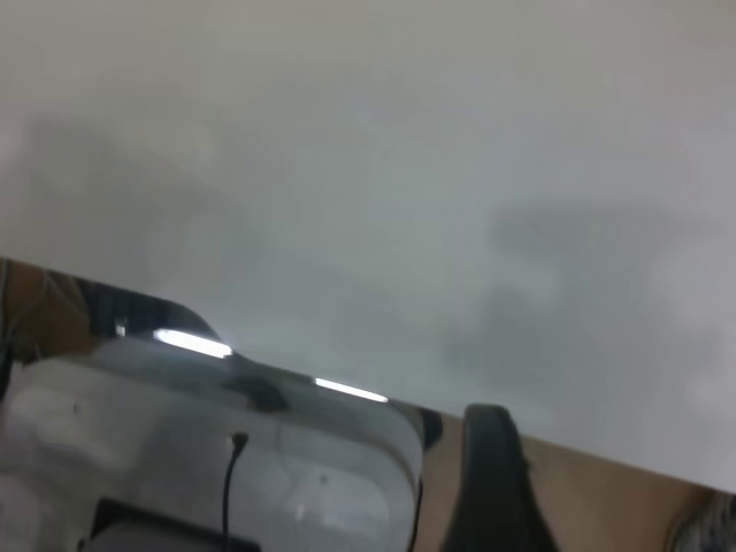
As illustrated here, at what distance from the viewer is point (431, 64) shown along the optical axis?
424 mm

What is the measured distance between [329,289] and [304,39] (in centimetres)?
15.5

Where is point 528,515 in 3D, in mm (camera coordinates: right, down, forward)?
(21, 30, 91)

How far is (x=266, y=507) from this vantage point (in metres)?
0.50

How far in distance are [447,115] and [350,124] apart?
0.06 m

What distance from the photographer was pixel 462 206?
43.0cm

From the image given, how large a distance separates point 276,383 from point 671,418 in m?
0.26

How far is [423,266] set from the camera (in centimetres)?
43.7

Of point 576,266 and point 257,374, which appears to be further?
point 257,374

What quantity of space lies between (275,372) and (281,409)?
3.7 centimetres

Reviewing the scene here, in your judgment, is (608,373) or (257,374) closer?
(608,373)

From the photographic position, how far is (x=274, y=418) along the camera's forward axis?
0.51 meters

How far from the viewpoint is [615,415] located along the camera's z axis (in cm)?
42.9

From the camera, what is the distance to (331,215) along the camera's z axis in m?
0.44

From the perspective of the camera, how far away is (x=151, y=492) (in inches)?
20.20

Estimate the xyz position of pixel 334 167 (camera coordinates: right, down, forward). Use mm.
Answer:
(-17, -72, 439)

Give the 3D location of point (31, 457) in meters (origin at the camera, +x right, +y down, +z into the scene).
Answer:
(-0.248, 0.132, 0.530)

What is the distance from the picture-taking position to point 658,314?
16.55 inches

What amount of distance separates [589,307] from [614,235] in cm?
4.6

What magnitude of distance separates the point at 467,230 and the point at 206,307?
17.6cm
